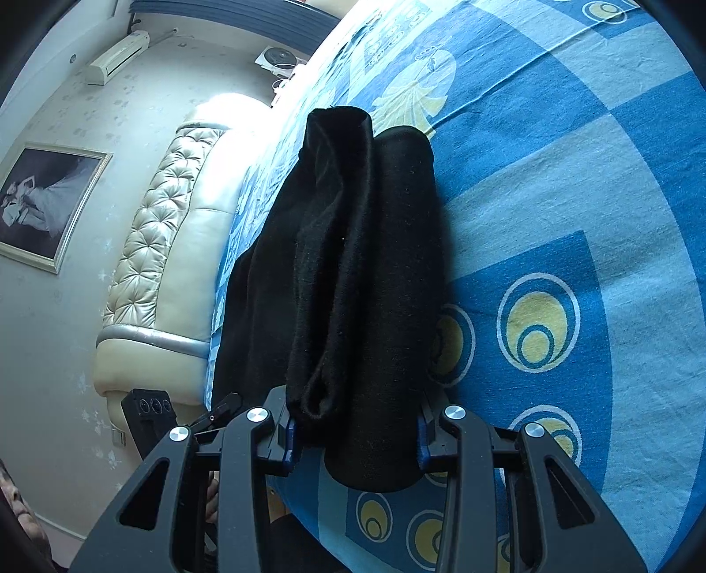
(1) Find the depth of the padded cream headboard. If something is missing from the image, reply None.
Solution: 1.035 m.
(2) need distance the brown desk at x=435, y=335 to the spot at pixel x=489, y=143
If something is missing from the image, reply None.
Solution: None
(3) checking depth order, the spot at pixel x=303, y=505 or the spot at pixel x=427, y=330 nearer the camera?
Solution: The spot at pixel x=427, y=330.
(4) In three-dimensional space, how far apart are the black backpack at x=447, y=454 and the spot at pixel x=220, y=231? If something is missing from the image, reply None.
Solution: None
(5) Report the depth value at the spot at pixel x=250, y=144.
Solution: 1.297 m.
